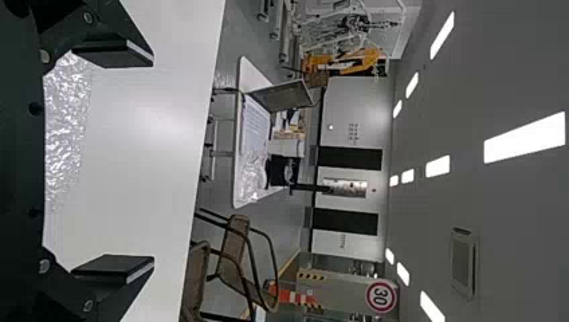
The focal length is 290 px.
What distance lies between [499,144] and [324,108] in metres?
8.329

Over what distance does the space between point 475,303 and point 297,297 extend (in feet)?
7.791

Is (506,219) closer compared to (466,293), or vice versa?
(506,219)

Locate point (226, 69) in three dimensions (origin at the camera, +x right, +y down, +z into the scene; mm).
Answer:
(-593, -855, 2744)

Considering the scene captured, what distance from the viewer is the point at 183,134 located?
0.565m

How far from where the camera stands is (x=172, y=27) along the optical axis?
0.517 metres

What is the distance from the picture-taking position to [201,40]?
1.992 feet

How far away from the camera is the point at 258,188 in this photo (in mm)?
1383

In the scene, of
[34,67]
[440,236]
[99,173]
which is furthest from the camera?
[440,236]

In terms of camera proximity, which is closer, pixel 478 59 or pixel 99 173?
pixel 99 173

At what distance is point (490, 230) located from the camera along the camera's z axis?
3.142m

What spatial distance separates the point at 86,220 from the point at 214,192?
2.250m

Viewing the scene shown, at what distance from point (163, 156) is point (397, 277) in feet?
27.696

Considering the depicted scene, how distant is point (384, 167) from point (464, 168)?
21.494ft

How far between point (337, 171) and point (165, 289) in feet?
34.469

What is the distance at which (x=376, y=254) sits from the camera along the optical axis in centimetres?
1023.5

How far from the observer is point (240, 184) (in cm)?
116.3

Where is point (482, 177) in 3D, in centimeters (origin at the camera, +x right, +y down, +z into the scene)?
(229.5, 21.6, 343.3)

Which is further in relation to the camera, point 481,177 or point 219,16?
point 481,177

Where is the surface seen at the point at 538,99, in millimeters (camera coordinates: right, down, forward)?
(2177, -521, 2520)

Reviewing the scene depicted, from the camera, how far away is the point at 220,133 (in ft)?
8.719

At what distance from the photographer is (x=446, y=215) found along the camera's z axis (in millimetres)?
4546

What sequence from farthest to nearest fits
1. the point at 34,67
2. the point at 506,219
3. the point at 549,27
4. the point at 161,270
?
the point at 506,219 > the point at 549,27 > the point at 161,270 > the point at 34,67
